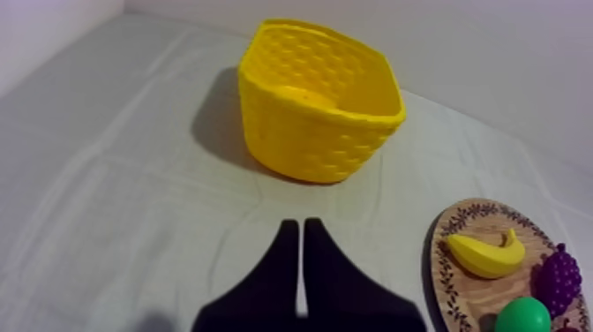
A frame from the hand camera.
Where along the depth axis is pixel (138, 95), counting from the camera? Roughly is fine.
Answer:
45cm.
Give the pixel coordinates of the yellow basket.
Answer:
(309, 146)
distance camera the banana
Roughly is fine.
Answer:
35cm.
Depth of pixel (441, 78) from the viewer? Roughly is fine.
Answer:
67cm.
